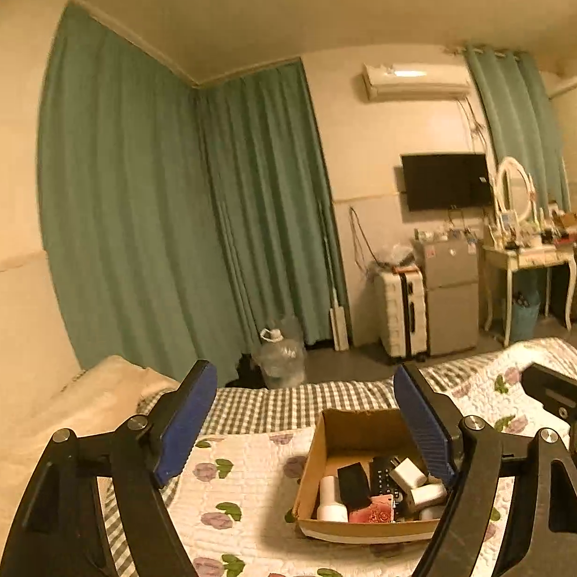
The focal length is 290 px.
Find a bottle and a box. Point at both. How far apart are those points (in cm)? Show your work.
Bottle: pixel (279, 356), depth ~ 167.6 cm
Box: pixel (346, 436), depth ~ 42.9 cm
Offset in the image plane ~ 26.5 cm
Depth offset = 167.6 - 42.9 = 124.7 cm
Straight-line distance = sqrt(offset in the image plane**2 + depth offset**2) = sqrt(26.5**2 + 124.7**2) = 127.5 cm
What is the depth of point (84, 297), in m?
0.89
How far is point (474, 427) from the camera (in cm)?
7.0
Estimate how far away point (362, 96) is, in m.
1.88
